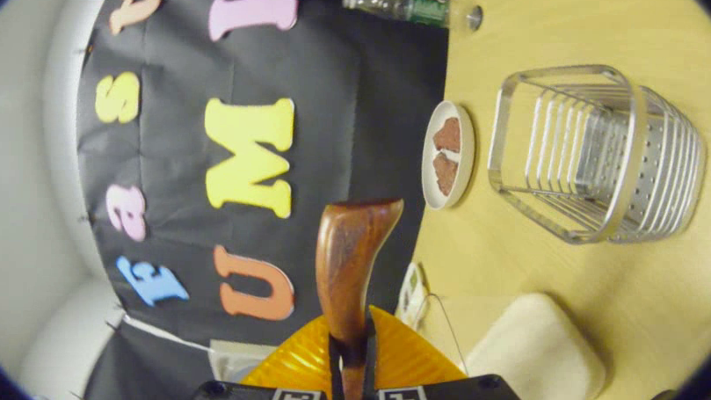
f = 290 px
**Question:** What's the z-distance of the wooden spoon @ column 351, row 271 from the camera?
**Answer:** 9.7 cm.

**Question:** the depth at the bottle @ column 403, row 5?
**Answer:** 33.0 cm.

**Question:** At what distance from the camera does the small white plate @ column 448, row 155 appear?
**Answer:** 50.5 cm.

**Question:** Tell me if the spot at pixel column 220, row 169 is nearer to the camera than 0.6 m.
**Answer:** No.

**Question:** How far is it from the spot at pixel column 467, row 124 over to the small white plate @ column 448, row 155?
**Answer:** 11.7 cm.

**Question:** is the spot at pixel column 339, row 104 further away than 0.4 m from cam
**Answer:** Yes.

